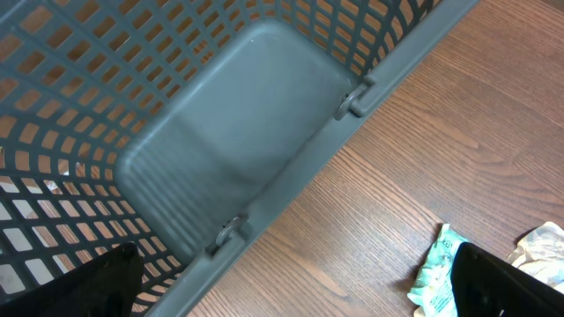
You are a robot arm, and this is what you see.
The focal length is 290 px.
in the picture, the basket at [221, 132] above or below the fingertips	above
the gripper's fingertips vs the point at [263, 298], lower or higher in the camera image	higher
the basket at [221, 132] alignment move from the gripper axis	left 3.7 in and down 3.3 in
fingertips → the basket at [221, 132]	14.3 in
